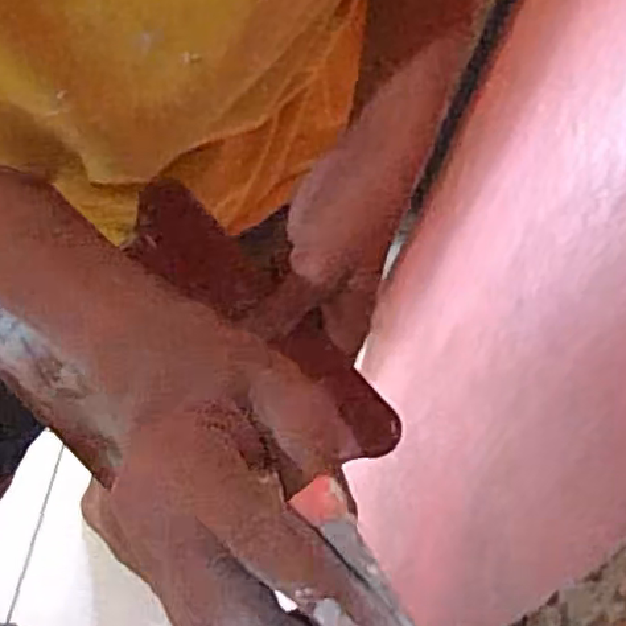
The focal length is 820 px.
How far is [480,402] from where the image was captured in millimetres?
617

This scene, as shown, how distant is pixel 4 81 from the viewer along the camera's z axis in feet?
0.859

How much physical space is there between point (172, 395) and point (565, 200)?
0.295 metres

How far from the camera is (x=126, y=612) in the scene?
1.047 meters

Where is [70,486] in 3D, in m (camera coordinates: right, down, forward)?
(-0.366, 0.262, 1.183)

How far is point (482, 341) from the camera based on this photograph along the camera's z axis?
2.174 ft

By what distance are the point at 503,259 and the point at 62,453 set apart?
0.769 meters

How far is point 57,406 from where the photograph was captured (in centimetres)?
43.2

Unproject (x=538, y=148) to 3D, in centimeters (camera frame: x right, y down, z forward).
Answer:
(16.3, -11.9, 68.4)

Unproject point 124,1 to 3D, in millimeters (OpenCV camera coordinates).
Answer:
(-59, -95, 262)

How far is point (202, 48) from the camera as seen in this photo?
0.949 feet

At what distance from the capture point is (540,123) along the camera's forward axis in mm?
693

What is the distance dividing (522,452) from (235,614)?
343 millimetres

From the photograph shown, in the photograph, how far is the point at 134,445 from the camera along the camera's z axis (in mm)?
432

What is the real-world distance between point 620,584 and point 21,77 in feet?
0.727

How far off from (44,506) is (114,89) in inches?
38.27

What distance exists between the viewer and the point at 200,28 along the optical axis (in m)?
0.282

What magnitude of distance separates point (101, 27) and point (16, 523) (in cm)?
97.3
